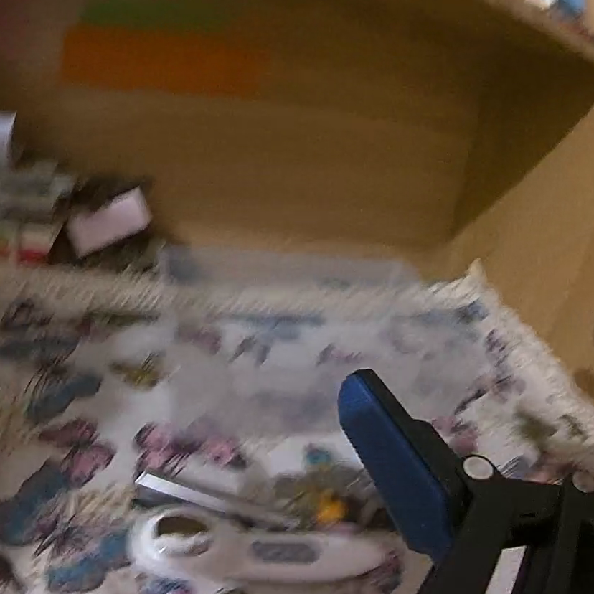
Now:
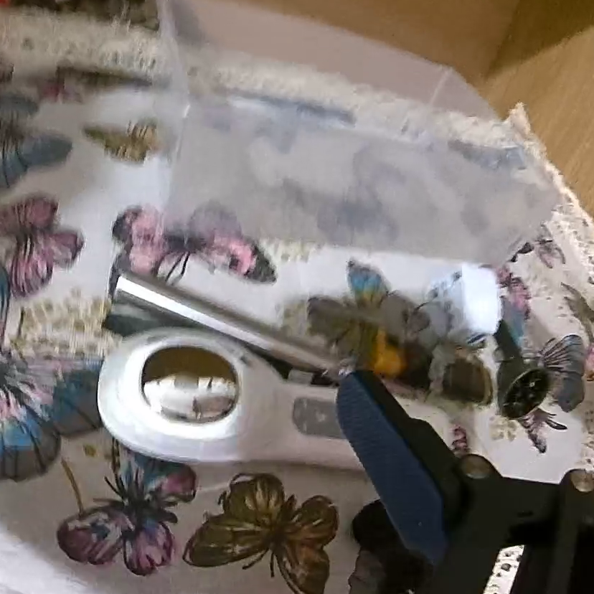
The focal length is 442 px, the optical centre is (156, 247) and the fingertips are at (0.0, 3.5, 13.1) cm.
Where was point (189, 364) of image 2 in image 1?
[183, 524]
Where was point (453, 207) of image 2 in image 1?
[407, 377]
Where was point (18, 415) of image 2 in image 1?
[78, 556]
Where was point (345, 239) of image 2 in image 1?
[304, 428]
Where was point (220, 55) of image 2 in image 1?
[210, 289]
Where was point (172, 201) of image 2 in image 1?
[176, 414]
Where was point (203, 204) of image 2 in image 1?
[199, 415]
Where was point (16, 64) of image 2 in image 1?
[54, 309]
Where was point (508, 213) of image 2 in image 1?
[462, 367]
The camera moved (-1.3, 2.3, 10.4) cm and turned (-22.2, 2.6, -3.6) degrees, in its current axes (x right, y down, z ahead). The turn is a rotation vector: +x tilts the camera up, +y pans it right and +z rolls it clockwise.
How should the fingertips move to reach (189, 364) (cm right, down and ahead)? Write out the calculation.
Same point in image 1: (183, 524)
Lens distortion: too large to triangulate
Depth ~ 13.6 cm
Right of the camera = (x - centre x) * depth / focal length = (189 - 156) * 13.6 / 442 = 1.0 cm
Down from the camera = (y - centre y) * depth / focal length = (364 - 247) * 13.6 / 442 = 3.6 cm
Offset = (right, down, depth) - fingertips = (1.0, 3.6, 13.6) - (0.0, 3.5, 13.1) = (1.0, 0.1, 0.5) cm
Between the fingers? yes
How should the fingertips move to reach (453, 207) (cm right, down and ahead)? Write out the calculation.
Same point in image 1: (407, 377)
Lens distortion: too large to triangulate
Depth ~ 20.2 cm
Right of the camera ~ 16.3 cm
Down from the camera ~ -2.2 cm
Offset = (right, down, depth) - fingertips = (16.3, -2.2, 20.2) - (0.0, 3.5, 13.1) = (16.3, -5.7, 7.1) cm
Between the fingers? no
